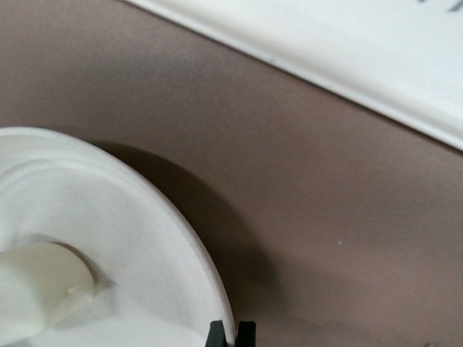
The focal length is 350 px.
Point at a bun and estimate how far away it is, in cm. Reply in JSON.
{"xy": [22, 294], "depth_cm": 14.7}
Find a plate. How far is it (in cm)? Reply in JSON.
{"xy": [146, 222], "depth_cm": 15.7}
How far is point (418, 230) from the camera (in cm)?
14.4
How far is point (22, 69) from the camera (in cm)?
16.7
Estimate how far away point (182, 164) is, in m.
0.161
